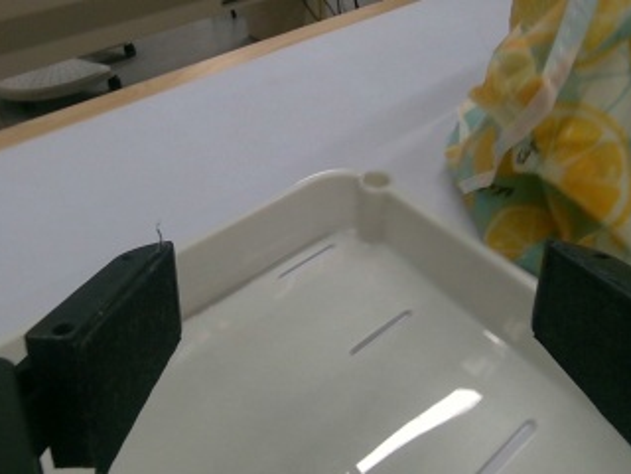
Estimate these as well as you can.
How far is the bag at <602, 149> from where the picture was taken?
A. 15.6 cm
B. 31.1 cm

A

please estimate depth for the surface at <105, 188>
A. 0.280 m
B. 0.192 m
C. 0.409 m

A

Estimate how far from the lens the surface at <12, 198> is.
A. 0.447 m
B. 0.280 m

B

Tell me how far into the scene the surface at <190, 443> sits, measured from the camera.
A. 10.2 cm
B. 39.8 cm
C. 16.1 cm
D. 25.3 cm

C

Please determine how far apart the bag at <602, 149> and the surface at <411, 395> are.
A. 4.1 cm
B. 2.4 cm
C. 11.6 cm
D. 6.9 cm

C

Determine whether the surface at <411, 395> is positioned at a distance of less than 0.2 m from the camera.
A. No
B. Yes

B

